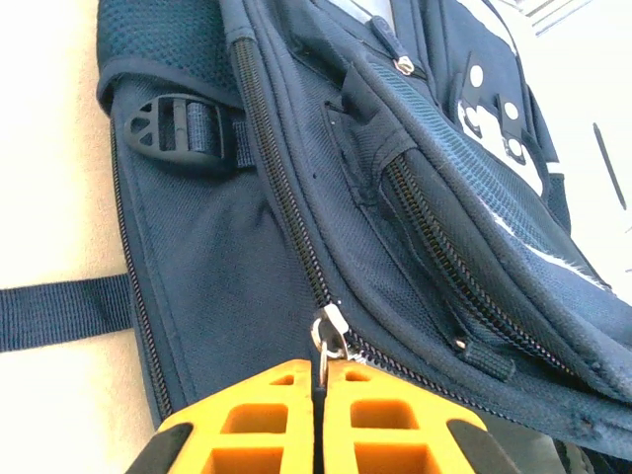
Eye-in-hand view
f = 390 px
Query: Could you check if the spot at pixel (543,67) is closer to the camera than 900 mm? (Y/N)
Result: Y
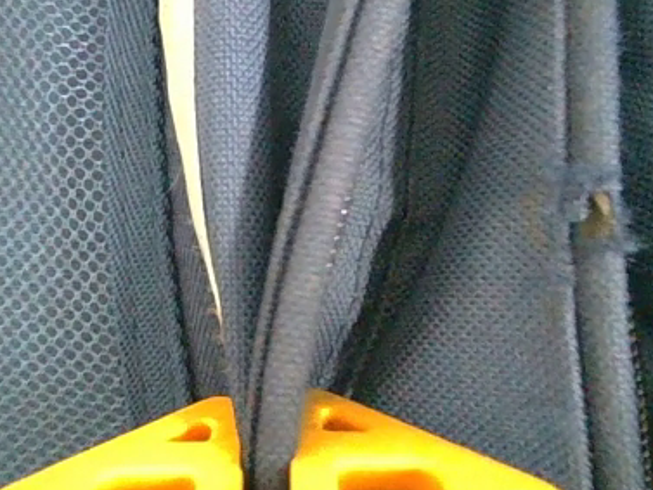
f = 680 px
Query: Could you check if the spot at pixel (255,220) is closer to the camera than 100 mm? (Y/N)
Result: Y
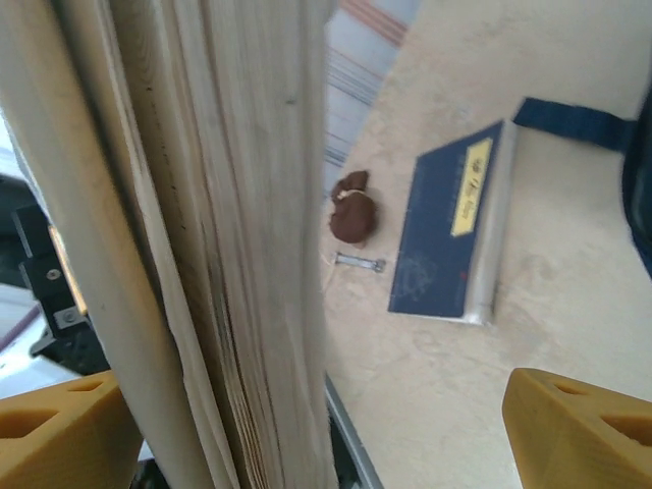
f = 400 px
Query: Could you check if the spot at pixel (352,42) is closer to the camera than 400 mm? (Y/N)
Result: N
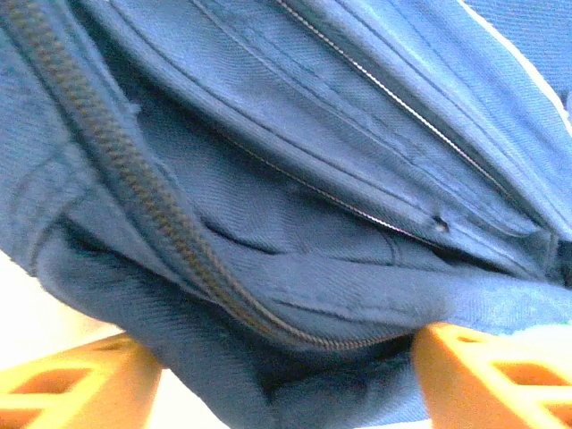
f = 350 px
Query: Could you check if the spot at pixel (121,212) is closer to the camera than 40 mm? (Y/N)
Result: N
